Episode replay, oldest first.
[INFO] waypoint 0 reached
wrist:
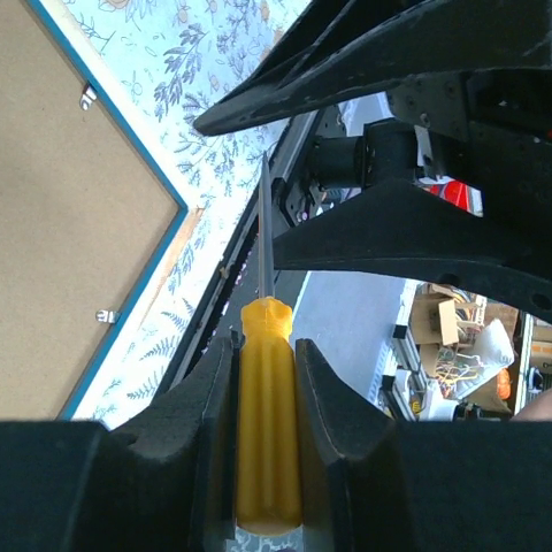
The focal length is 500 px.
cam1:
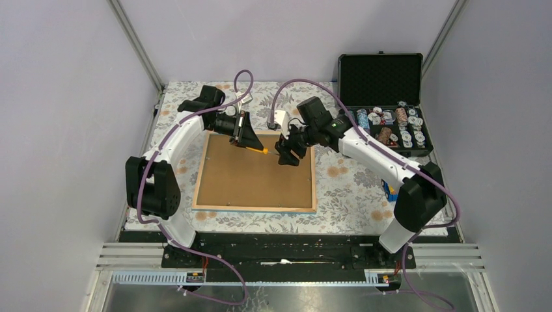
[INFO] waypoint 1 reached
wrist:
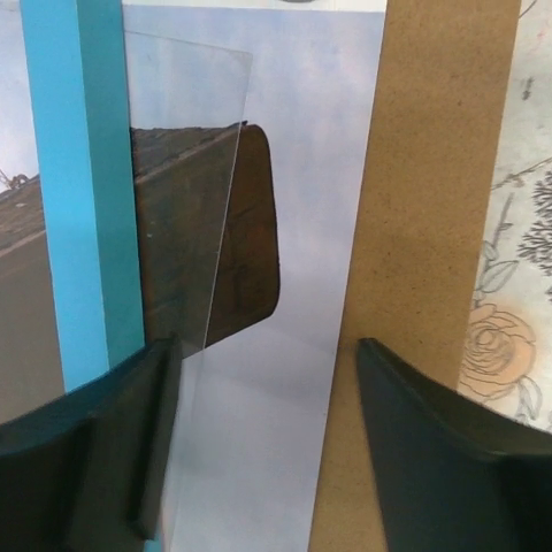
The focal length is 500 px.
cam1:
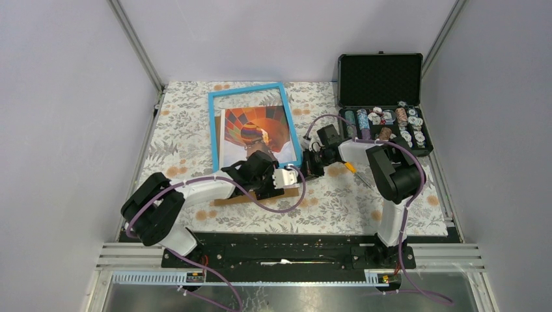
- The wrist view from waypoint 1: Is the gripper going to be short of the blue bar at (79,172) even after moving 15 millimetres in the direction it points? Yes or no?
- Yes.
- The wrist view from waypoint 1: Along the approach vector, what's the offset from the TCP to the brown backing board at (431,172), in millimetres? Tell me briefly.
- Around 29 millimetres forward.
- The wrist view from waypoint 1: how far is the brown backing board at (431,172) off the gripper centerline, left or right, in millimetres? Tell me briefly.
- Best guess: 45 millimetres to the right.
